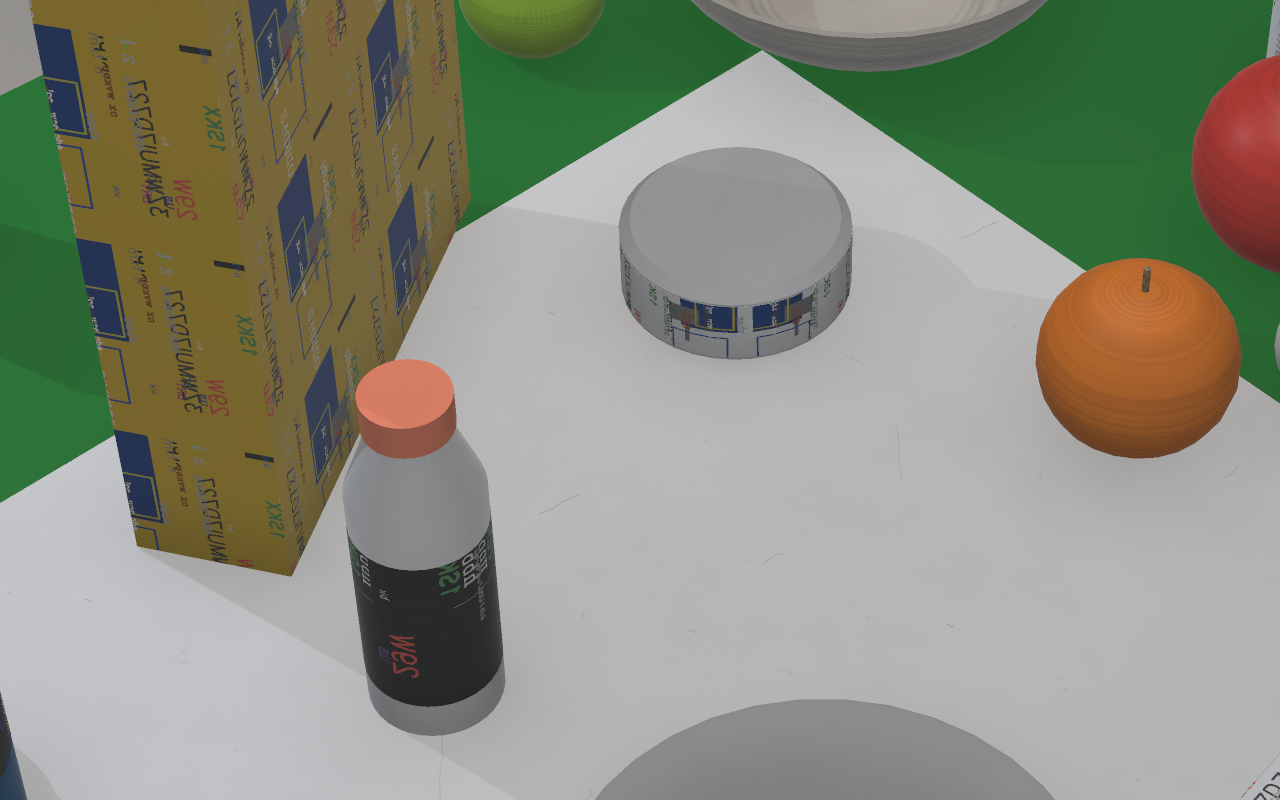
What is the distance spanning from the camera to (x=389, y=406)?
1035 millimetres

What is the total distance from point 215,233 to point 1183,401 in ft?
1.097

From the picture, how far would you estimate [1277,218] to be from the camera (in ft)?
3.989

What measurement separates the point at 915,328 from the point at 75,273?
0.315 metres

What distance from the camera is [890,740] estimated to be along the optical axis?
1.094 meters

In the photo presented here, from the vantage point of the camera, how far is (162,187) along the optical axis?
1.052 meters

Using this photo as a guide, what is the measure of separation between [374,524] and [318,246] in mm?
123

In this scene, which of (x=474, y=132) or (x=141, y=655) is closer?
(x=141, y=655)

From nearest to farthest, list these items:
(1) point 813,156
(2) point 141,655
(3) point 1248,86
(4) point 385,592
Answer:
(4) point 385,592 → (2) point 141,655 → (3) point 1248,86 → (1) point 813,156

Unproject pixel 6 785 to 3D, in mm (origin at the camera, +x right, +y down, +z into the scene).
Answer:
(-198, 120, 1066)

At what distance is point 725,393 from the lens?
1.227 meters

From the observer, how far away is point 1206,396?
1.161m

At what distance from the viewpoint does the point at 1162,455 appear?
3.872 ft

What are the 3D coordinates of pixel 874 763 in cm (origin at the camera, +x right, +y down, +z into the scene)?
(7.5, 11.6, 109.1)

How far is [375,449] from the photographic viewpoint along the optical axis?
103.9cm

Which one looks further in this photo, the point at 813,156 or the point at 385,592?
the point at 813,156

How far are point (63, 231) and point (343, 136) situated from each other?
20.1 cm

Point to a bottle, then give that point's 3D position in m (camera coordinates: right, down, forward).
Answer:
(422, 555), at (-0.067, 0.048, 1.057)
